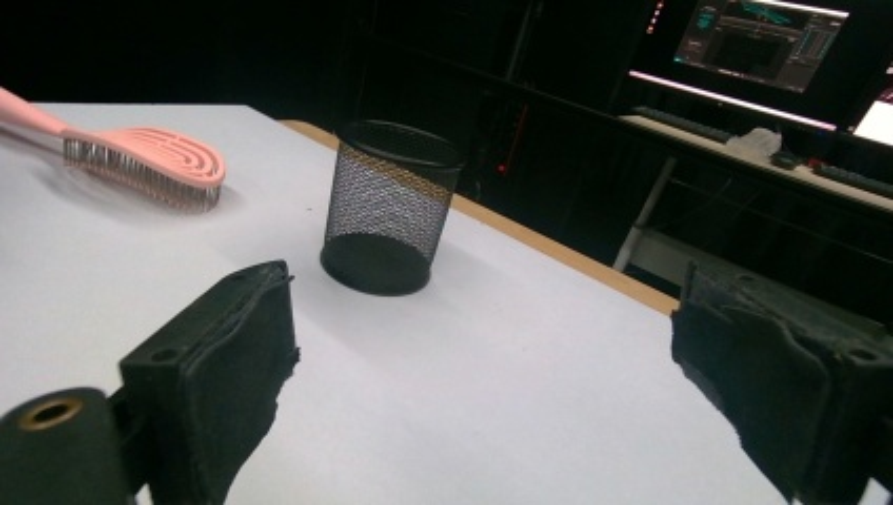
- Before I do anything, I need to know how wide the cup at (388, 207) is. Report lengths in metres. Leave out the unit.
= 0.077
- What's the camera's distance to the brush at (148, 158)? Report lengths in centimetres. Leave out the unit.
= 32.6
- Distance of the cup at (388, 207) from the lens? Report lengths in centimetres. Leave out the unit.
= 28.6
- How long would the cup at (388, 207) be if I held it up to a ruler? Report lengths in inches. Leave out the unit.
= 5.0
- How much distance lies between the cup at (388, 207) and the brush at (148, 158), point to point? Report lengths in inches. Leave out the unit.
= 7.3
